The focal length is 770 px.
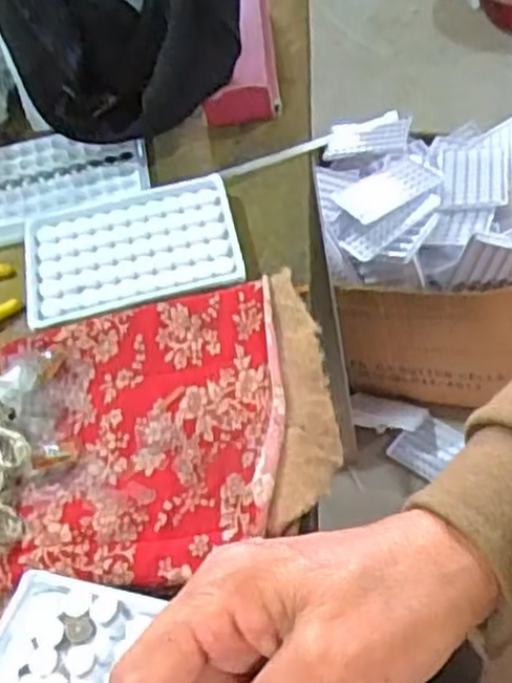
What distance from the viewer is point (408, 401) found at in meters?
1.18

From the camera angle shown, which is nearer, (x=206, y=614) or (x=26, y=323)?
(x=206, y=614)

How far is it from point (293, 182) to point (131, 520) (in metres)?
0.26

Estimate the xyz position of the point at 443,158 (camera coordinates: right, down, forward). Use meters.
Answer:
(0.255, -0.248, 1.044)

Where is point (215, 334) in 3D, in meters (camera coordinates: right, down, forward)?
(-0.022, -0.004, 0.431)

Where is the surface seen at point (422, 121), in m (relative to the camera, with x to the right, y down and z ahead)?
(0.358, -0.473, 1.657)

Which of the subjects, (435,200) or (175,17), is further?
(435,200)

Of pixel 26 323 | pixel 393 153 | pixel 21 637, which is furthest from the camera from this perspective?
pixel 393 153

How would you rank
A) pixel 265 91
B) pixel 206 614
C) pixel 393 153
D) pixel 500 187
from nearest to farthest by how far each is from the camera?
pixel 206 614 < pixel 265 91 < pixel 500 187 < pixel 393 153

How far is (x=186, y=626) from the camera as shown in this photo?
0.23 metres

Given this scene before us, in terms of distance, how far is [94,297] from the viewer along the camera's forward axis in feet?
1.55

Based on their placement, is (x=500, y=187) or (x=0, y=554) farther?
(x=500, y=187)

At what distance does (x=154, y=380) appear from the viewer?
424 millimetres

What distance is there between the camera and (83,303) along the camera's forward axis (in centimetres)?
46.9

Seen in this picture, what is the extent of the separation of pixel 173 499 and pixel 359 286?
665mm

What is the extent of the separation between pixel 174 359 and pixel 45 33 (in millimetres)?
227

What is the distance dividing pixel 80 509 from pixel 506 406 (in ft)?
0.69

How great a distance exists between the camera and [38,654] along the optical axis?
0.33m

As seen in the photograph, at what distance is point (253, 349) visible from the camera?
420 mm

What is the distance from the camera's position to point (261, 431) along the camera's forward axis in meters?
0.39

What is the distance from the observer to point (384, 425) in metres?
1.15

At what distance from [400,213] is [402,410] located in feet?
1.04

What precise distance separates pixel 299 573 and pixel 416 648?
0.04m
